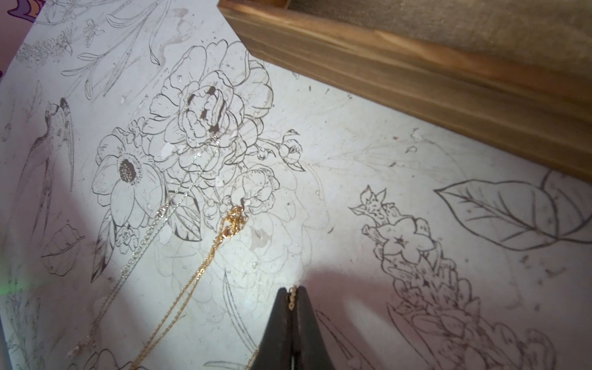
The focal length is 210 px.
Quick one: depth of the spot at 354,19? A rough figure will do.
5 in
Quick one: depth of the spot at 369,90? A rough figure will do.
4 in
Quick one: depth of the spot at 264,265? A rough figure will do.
4 in
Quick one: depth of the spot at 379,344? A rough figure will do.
4 in
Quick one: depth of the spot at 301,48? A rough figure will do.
4 in
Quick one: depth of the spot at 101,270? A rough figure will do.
6 in
